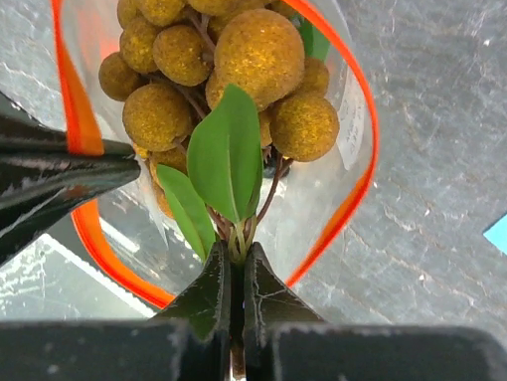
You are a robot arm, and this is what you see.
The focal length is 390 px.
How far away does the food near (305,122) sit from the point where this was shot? The camera is 13.7 centimetres from the food near (305,122).
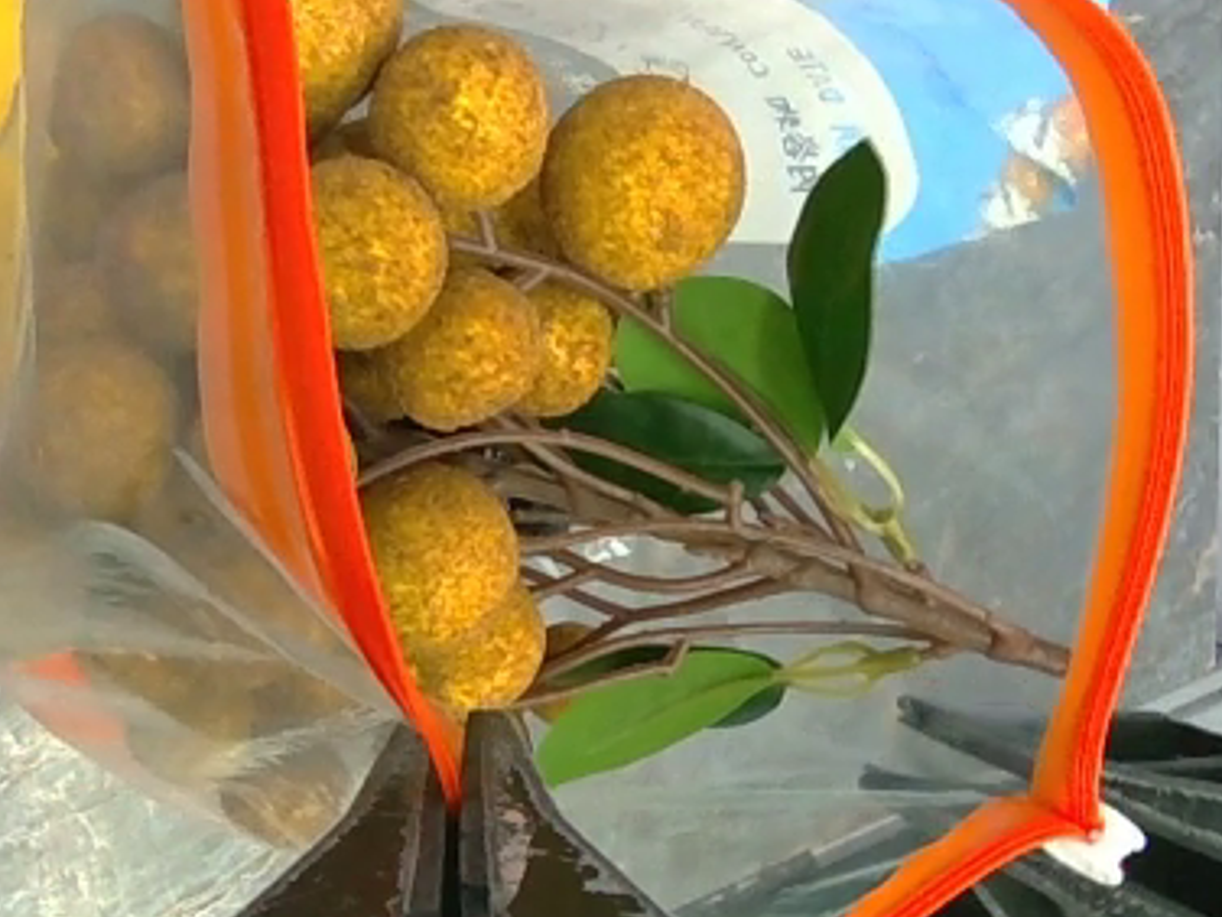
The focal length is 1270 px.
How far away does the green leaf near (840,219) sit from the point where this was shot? The camera is 17.3 centimetres from the green leaf near (840,219).
